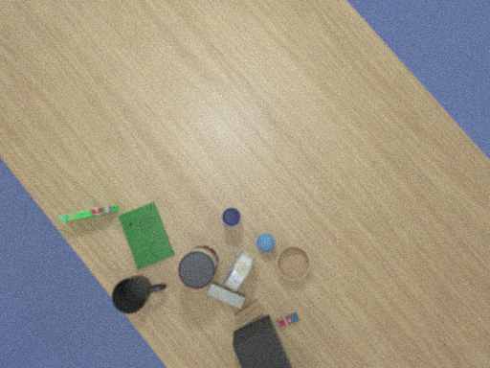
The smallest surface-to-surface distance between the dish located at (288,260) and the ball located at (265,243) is 1.5 centimeters.
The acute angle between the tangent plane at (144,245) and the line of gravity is 90°.
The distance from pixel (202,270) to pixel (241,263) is 8.4 centimeters.
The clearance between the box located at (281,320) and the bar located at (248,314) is 3.7 centimeters.
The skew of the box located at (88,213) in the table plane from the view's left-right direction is 13°.
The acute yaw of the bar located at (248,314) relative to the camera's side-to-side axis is 33°.
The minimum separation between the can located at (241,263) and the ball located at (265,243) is 2.0 centimeters.
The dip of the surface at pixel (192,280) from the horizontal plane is 1°.
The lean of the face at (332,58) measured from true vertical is 90°.
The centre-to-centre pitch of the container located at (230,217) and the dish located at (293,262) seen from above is 17.2 centimeters.
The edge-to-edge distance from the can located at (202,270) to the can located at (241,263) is 2.4 centimeters.
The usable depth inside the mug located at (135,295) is 6.0 centimeters.
